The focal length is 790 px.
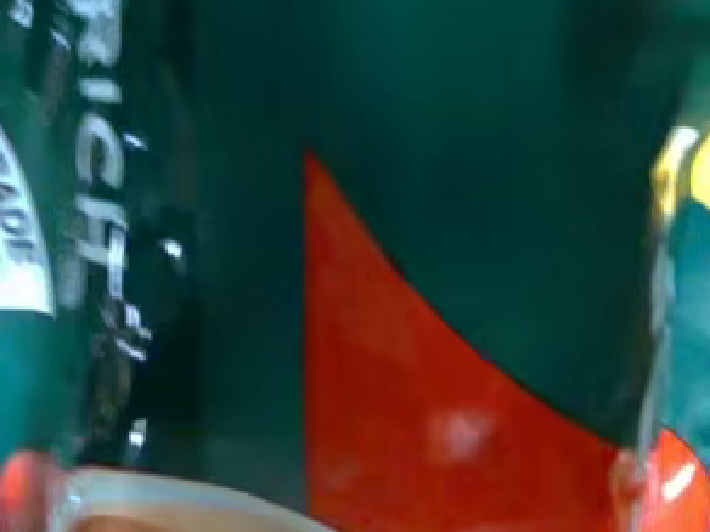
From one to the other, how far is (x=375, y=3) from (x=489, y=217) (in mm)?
23

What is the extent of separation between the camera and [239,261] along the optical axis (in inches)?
2.92

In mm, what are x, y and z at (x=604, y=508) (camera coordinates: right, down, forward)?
(26, 25, 83)

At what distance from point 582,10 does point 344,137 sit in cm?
2.7

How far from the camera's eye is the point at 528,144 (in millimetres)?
76

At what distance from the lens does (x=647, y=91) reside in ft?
0.264

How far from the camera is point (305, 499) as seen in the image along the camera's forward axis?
0.078 metres

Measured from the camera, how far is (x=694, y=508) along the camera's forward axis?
0.143 m

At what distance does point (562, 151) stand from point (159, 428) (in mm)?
48

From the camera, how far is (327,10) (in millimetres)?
72

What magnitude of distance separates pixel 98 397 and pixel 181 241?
0.059 feet

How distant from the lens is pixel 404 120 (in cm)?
7.4

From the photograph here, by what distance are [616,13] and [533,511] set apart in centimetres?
5.1

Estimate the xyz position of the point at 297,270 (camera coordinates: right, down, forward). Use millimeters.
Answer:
(-5, 0, 74)

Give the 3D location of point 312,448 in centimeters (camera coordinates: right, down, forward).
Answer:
(-0.4, 1.8, 7.7)

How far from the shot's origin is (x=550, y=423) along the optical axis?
0.263 feet

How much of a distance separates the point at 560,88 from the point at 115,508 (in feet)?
0.198

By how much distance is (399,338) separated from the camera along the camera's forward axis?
0.249 ft
